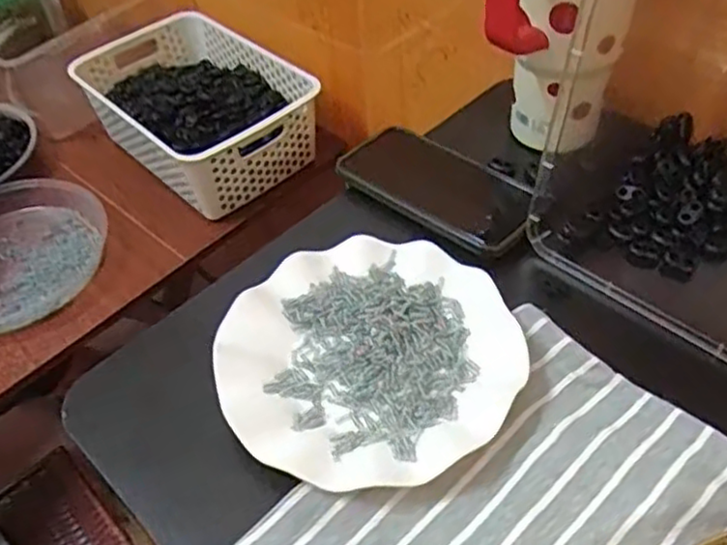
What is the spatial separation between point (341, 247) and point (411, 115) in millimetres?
352

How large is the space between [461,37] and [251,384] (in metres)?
0.47

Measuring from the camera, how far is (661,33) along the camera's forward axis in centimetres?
50.9

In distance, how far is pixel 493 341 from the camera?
1.398ft

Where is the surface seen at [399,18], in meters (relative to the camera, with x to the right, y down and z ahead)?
(0.042, -0.294, 0.798)

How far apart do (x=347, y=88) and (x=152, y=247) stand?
0.32 m

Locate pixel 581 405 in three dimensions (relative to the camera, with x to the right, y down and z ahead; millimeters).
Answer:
(132, 80, 415)

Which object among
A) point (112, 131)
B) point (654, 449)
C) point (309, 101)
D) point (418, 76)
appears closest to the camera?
point (654, 449)

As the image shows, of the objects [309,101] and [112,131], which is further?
[112,131]

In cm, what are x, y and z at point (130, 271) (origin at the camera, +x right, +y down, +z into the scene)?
(-27.0, -0.2, 79.4)

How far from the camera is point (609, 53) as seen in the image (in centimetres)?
51.1

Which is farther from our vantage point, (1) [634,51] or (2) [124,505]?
(2) [124,505]

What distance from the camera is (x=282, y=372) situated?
0.44 meters

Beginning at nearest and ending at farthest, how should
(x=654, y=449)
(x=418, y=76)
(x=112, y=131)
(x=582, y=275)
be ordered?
1. (x=654, y=449)
2. (x=582, y=275)
3. (x=418, y=76)
4. (x=112, y=131)

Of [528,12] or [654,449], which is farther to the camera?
[528,12]

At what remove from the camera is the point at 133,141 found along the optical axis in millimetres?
906

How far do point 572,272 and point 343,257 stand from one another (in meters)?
0.16

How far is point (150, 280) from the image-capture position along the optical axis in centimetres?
80.0

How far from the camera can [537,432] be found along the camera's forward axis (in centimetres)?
40.2

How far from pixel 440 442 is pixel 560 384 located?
0.300ft

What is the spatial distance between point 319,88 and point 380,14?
119mm

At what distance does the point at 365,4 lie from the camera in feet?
2.63

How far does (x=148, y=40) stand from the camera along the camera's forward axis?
987mm
